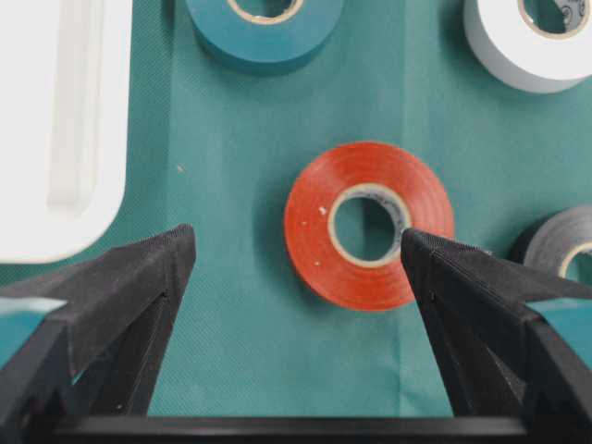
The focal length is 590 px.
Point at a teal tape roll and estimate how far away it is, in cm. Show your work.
Pixel: (257, 45)
Edge pixels: (200, 37), (327, 37)
Size in the image = 327 - 200 = 127 px
Actual size ~ 5.8 cm
Distance from the camera = focal length * actual size / size in the image = 590 * 5.8 / 127 = 26.9 cm
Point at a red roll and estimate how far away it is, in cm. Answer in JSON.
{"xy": [371, 170], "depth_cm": 26.1}
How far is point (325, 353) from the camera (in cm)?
26.5
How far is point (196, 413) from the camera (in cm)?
25.5
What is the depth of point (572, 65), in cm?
27.7
